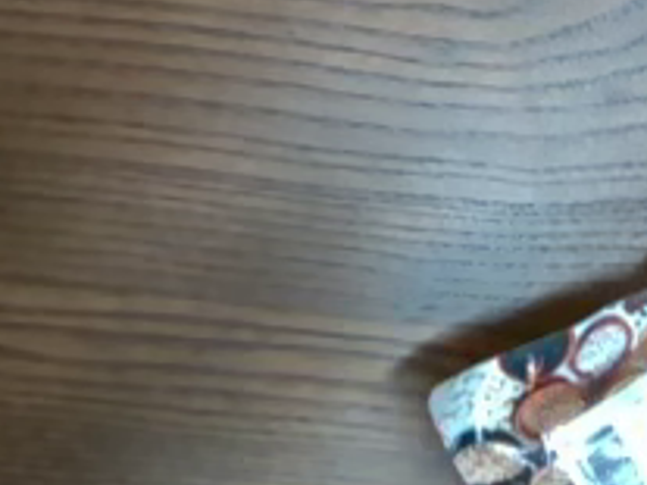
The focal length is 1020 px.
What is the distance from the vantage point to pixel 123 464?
1.040ft

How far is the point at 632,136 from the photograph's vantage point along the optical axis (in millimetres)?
314

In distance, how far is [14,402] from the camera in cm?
31.4

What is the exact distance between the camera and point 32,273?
1.023 feet

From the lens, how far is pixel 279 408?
317mm

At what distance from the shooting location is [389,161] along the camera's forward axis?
1.025ft

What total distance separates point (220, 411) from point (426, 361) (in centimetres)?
6.6

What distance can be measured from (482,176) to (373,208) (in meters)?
0.035

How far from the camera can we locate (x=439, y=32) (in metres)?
0.310

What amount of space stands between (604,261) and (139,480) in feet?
0.528

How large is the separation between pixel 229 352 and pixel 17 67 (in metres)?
0.107

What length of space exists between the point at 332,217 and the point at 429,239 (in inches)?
1.21

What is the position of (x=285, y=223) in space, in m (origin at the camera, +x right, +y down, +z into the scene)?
(-0.011, -0.006, 0.313)

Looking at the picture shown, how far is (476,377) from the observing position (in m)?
0.301

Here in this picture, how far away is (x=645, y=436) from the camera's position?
28.7cm

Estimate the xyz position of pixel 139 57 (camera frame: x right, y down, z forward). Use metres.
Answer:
(-0.055, -0.055, 0.308)

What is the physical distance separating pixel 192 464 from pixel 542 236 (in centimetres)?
13.0

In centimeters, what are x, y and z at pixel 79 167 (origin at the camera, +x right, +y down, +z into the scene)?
(-7.3, -2.2, 31.0)
